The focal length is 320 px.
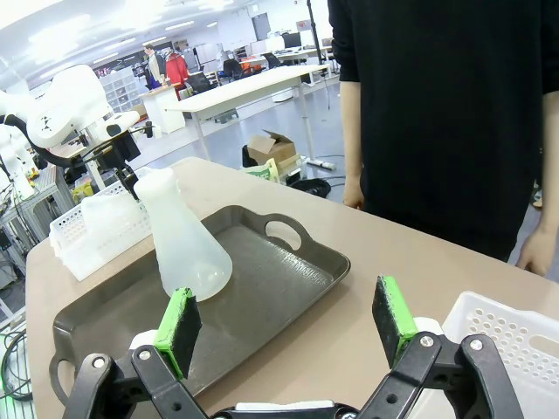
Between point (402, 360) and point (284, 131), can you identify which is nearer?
point (402, 360)

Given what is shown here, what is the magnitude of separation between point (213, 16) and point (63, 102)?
6.18 metres

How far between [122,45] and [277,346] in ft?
20.73

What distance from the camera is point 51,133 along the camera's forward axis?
0.47 m

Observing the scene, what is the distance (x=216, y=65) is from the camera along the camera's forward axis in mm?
5776

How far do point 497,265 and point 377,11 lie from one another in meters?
0.40

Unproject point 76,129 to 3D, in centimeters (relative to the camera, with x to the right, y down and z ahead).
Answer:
(-39.9, -17.0, 51.4)

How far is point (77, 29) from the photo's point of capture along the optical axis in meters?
4.06

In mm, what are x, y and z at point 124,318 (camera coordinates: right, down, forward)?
(-229, 149, 410)

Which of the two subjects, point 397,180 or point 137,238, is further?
point 137,238

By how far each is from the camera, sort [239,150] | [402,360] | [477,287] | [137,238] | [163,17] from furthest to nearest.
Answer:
[163,17]
[239,150]
[137,238]
[477,287]
[402,360]

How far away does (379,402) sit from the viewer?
0.07 meters

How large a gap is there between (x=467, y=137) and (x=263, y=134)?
2.21 meters

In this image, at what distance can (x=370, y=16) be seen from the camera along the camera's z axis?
408mm

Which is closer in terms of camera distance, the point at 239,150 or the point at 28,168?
the point at 28,168

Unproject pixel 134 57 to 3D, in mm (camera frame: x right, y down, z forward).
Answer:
(-2739, -3002, 5010)

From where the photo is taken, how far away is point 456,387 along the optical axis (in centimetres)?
8.1

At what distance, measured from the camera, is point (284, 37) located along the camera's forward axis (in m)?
5.82

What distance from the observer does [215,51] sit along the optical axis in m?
5.61

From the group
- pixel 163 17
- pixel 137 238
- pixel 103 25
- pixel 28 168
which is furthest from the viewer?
pixel 163 17

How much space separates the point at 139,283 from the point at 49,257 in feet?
1.24

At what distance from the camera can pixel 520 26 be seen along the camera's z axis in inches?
10.84

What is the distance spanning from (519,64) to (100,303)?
0.72 m
